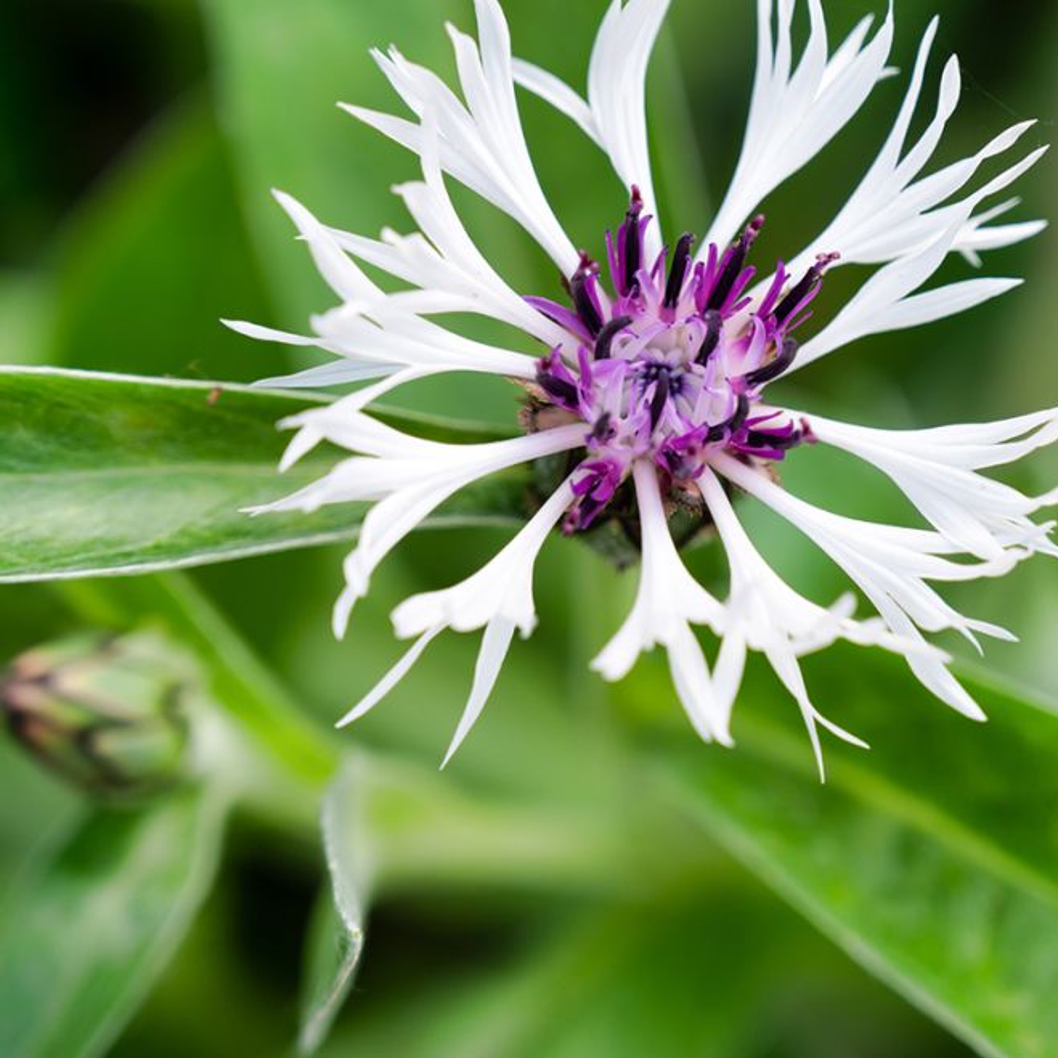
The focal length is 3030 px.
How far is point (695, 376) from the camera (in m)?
0.18
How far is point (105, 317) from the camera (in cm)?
24.5
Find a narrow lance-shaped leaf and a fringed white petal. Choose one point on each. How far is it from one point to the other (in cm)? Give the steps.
Narrow lance-shaped leaf: at (337, 909), depth ≈ 16.3 cm
Fringed white petal: at (402, 484), depth ≈ 16.7 cm
Difference in the image plane ≈ 2.3 cm
Depth difference = 16.7 - 16.3 = 0.4 cm
Distance = sqrt(difference in the image plane^2 + depth difference^2) = sqrt(2.3^2 + 0.4^2) = 2.3 cm
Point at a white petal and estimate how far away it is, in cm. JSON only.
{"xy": [797, 92], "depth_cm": 18.3}
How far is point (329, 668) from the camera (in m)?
0.27
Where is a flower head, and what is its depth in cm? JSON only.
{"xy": [671, 355], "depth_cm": 17.9}
